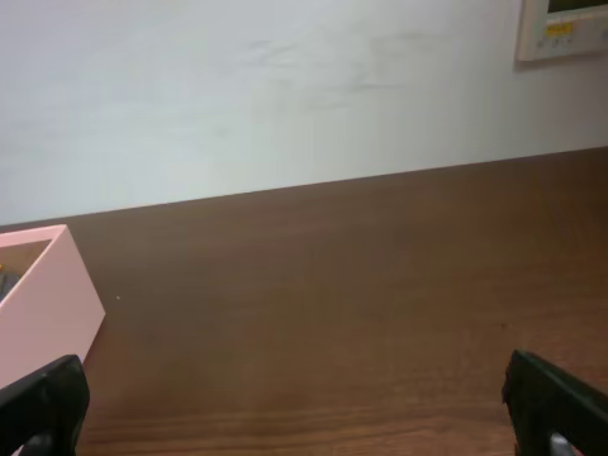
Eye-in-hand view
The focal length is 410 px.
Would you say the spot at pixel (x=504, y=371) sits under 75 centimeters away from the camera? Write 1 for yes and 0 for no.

1

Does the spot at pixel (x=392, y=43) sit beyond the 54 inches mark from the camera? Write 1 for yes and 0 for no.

0

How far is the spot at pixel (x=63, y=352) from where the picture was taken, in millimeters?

Around 325 millimeters

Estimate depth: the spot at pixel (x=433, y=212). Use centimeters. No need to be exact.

Around 52 centimeters

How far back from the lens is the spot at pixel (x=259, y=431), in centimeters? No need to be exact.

Around 28 centimeters

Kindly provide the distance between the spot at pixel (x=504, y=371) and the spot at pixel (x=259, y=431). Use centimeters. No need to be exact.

Around 18 centimeters

